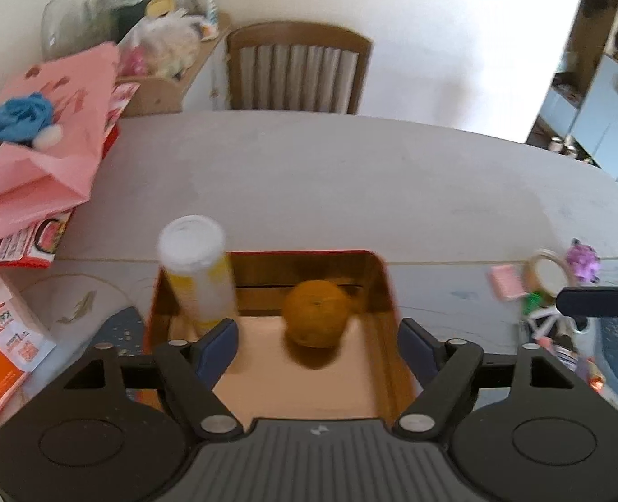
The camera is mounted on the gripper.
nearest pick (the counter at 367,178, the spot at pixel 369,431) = spot at pixel 369,431
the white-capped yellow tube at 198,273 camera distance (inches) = 7.9
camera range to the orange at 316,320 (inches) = 9.4
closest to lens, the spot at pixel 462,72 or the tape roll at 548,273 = tape roll at 548,273
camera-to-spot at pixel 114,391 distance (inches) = 2.6
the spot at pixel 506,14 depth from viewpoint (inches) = 32.7
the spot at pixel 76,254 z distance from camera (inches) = 12.6
